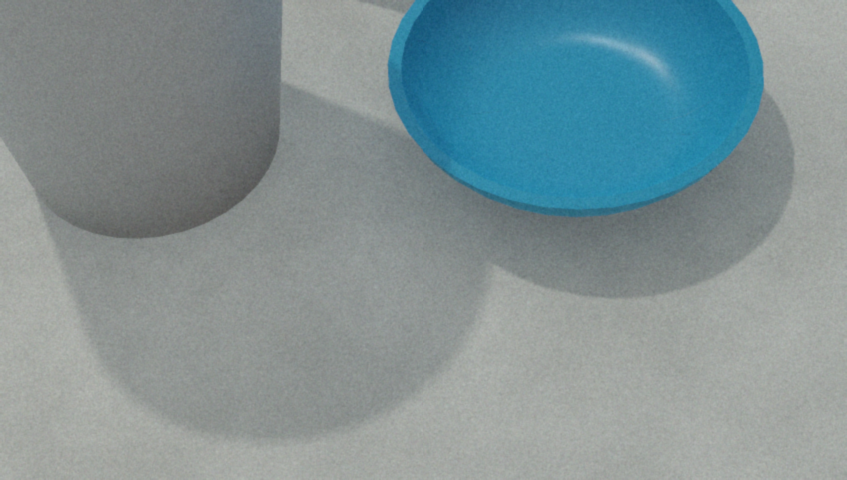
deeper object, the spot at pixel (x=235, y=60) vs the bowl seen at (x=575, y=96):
bowl seen at (x=575, y=96)
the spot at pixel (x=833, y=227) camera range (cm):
31.7
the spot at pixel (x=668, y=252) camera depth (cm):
31.4
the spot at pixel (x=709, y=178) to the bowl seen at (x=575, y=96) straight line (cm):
3.6
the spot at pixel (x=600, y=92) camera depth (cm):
33.8
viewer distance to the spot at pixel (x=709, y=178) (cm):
32.6
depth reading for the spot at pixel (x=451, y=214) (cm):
32.3
